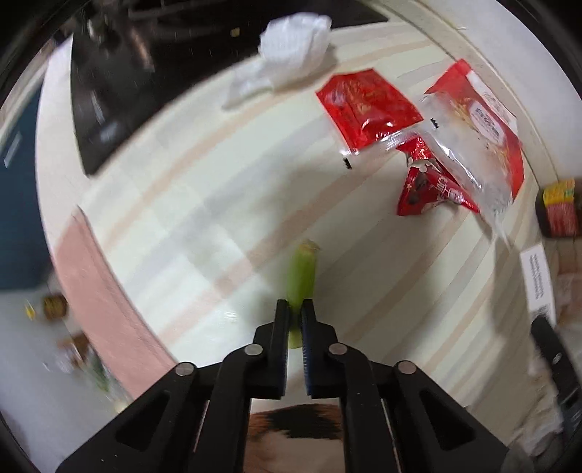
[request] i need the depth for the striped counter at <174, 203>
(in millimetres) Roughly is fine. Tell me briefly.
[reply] Approximately 132 millimetres.
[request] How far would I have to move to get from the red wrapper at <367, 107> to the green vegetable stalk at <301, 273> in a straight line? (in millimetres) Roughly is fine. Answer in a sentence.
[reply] It's about 120 millimetres.
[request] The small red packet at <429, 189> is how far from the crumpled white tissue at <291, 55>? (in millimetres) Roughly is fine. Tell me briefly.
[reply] About 139 millimetres, straight-line.
